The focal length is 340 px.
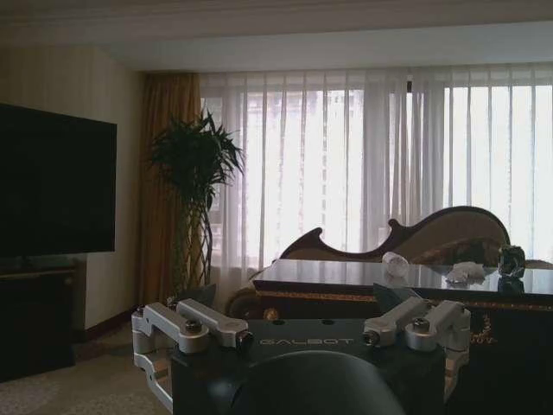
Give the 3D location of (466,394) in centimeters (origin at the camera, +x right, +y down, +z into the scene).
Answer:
(49.5, 48.7, 89.1)

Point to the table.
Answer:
(371, 277)

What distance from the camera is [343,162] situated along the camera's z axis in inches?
122.07

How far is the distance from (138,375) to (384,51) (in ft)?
9.265

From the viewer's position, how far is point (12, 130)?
204.6cm

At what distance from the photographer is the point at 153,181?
3.151m

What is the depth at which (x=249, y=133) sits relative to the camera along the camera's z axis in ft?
10.538

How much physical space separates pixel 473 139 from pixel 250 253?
224.2cm

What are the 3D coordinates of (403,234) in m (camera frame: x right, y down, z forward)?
(0.908, 0.177, 2.484)

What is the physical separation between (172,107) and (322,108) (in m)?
1.388

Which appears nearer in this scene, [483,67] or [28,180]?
[28,180]

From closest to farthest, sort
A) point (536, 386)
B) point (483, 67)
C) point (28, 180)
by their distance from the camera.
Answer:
1. point (536, 386)
2. point (28, 180)
3. point (483, 67)

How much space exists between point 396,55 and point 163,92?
6.743ft

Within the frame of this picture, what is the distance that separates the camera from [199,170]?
2.471 meters

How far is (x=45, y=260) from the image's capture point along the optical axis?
2378 millimetres

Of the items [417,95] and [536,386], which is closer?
[536,386]

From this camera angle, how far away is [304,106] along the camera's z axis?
10.288ft

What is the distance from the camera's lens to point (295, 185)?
3151 mm
